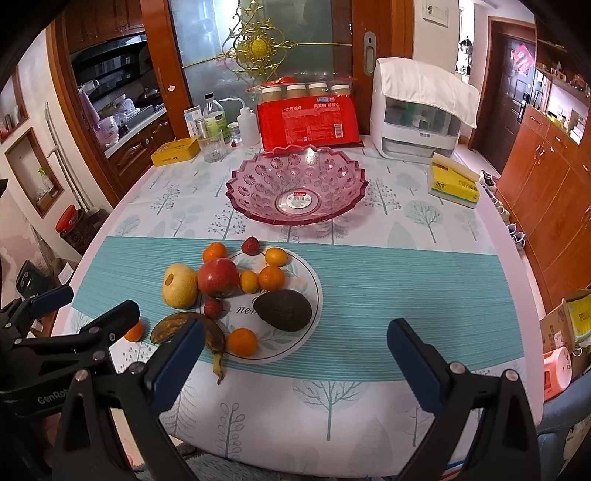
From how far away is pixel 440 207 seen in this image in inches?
17.42

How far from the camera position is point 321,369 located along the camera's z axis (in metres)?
0.273

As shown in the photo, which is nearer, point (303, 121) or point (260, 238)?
point (260, 238)

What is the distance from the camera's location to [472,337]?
0.868 ft

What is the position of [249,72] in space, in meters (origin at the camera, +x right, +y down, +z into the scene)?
(-0.159, -0.619, 0.572)

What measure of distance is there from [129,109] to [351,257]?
195.6cm

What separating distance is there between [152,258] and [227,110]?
0.559 m

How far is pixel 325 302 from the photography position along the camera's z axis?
334 millimetres

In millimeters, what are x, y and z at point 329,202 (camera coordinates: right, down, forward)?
(69, -106, 453)

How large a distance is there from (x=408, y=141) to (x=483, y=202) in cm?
27.0

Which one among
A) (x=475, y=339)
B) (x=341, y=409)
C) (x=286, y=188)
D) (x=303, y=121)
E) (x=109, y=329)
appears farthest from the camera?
(x=303, y=121)

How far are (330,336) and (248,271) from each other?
6.22 inches

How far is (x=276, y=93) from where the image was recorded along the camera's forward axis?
506 millimetres

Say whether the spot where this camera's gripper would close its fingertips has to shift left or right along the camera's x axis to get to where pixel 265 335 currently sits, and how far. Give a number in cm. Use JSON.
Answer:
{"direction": "left", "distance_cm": 4.6}

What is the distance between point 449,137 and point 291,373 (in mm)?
674

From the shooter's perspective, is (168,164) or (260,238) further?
(168,164)

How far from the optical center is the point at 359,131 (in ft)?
2.209

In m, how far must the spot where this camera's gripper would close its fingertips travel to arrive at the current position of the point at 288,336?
0.194

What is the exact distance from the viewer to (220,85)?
61.8 cm

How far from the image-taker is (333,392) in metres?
0.252

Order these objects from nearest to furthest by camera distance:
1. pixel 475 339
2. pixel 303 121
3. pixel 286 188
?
pixel 475 339 < pixel 286 188 < pixel 303 121

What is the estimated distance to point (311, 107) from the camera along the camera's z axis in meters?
0.523

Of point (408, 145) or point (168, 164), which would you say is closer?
point (408, 145)

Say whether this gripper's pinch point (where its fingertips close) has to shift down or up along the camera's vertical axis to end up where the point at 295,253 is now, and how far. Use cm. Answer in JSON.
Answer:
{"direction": "up", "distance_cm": 3.9}

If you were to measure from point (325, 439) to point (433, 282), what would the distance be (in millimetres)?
298

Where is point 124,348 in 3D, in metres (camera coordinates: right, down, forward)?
(-0.309, 0.169, 0.291)

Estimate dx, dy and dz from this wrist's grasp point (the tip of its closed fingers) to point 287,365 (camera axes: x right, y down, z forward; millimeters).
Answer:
(-12, 114, 151)
